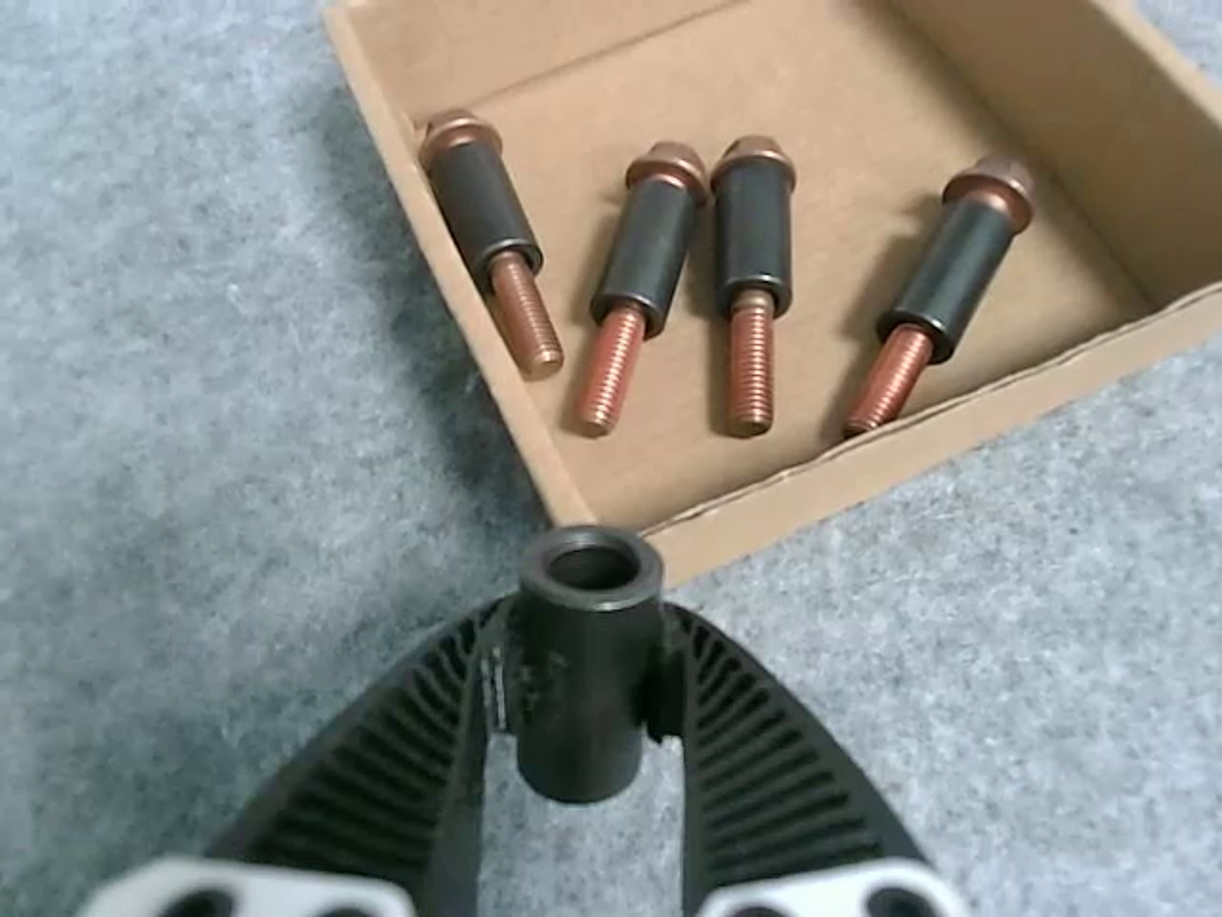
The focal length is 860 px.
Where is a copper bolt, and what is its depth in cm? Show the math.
Pixel: (621, 333)
Edge pixels: (589, 433), (631, 303)
Span in the image = √((631 − 589)² + (433 − 303)²) = 137 px
Real span ≈ 3.0 cm
Depth = focal length × real span / span in the image = 860 × 3.0 / 137 = 18.8 cm
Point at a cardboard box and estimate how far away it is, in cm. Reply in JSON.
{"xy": [884, 96], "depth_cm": 22.0}
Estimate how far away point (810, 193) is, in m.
0.21
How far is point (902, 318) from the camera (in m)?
0.18
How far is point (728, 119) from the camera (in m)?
0.22
